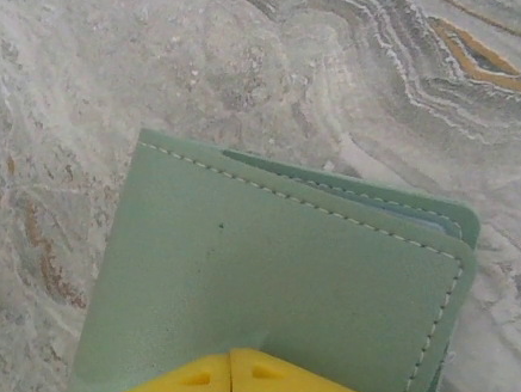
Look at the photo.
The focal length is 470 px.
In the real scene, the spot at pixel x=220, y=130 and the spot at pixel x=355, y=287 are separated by two inches, point to point.
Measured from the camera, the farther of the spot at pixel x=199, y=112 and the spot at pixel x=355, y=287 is the spot at pixel x=199, y=112.
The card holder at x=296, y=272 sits three inches from the camera.
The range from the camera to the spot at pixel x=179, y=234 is four inches.
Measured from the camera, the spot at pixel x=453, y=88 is four inches away.
